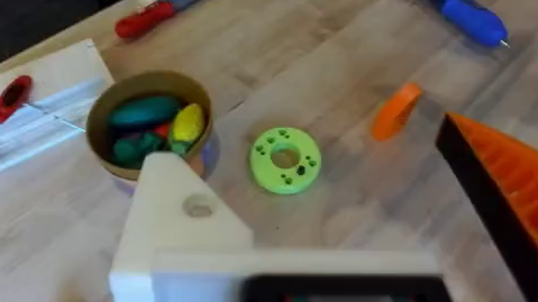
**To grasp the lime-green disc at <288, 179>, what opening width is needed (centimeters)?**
8.8

